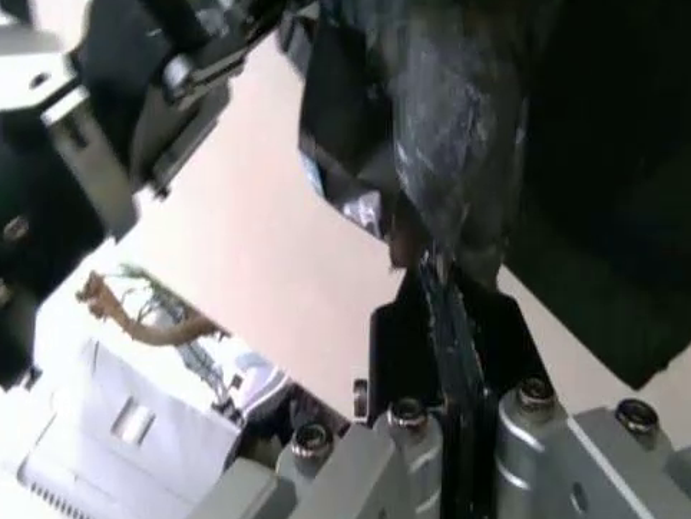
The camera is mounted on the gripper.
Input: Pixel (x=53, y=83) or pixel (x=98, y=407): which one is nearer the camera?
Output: pixel (x=53, y=83)
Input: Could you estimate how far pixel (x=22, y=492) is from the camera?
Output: 0.991 m
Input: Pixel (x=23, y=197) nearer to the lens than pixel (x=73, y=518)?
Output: yep
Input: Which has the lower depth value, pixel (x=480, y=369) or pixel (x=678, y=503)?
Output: pixel (x=678, y=503)
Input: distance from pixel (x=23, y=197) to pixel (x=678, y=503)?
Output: 0.189 m
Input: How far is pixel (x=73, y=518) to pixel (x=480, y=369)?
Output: 1.132 m
